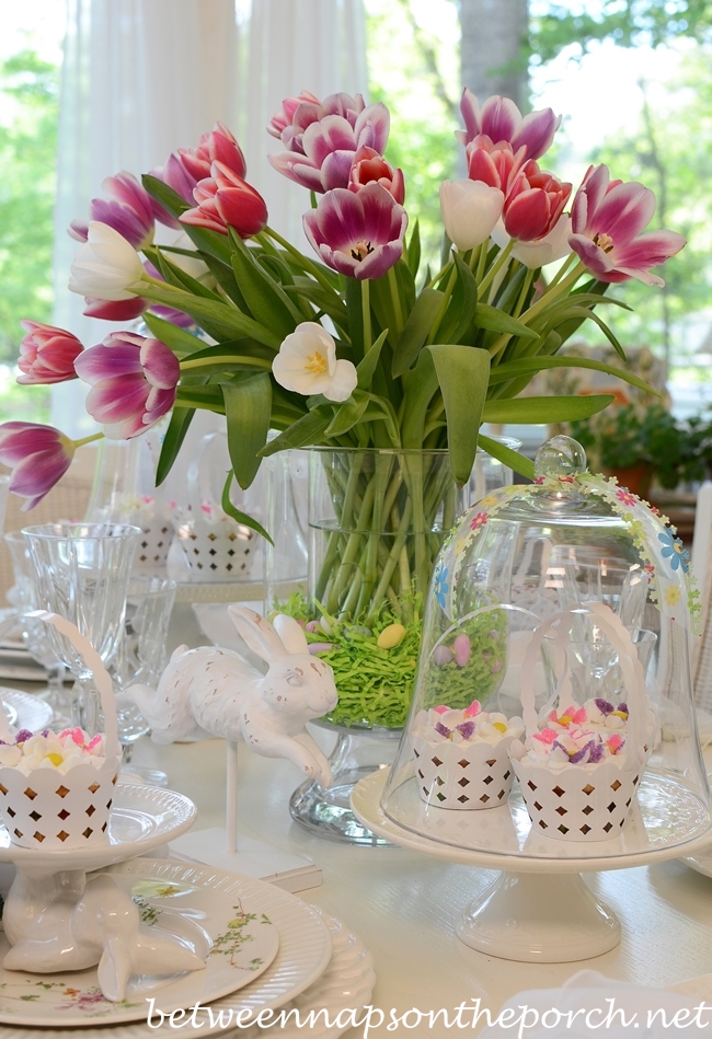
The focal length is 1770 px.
- the cupcake with sprinkles at (x=583, y=745) camera range (m): 1.06
- the glass cloche at (x=555, y=677) z distance from camera (m): 1.19
- distance camera to the clear glass vase (m): 1.24
- the stemmed wine glass at (x=83, y=597) depth value (m): 1.26
- distance from camera to the surface at (x=316, y=821) (m): 1.24
